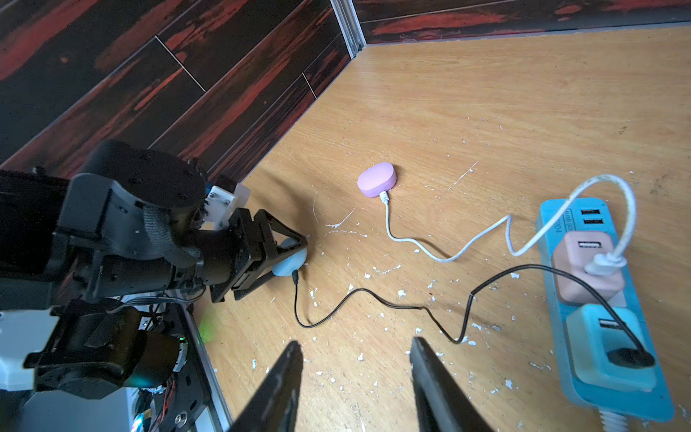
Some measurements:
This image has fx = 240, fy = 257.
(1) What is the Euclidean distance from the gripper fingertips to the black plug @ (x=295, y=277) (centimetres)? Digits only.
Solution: 26.9
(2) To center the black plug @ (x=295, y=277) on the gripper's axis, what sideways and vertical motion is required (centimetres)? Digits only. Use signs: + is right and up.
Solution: (-8.1, -14.5)
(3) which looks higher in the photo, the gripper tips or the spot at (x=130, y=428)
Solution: the gripper tips
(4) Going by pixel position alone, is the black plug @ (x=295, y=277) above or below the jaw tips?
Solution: above
